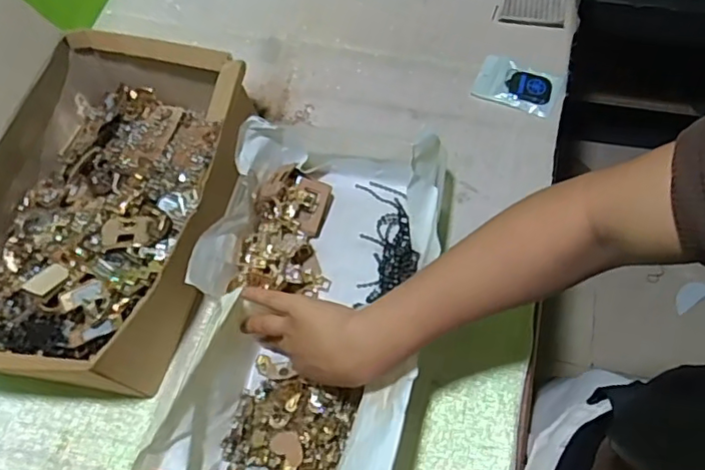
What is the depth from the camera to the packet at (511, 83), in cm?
70.2
